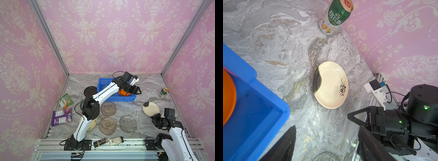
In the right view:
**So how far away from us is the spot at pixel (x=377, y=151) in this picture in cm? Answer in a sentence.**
I'd estimate 6.3 centimeters.

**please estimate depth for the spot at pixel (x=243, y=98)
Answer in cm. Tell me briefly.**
Roughly 18.1 centimeters from the viewpoint.

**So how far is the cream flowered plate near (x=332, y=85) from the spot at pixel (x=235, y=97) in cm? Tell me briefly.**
Roughly 24.8 centimeters.

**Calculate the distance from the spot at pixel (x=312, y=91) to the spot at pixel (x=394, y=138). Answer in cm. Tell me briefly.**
About 28.6 centimeters apart.

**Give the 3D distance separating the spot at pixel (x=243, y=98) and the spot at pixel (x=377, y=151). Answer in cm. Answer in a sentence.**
That's roughly 24.4 centimeters.

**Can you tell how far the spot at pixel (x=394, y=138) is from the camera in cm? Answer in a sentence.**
I'd estimate 28.6 centimeters.

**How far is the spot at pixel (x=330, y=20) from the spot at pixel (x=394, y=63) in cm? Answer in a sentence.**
My estimate is 39.6 centimeters.

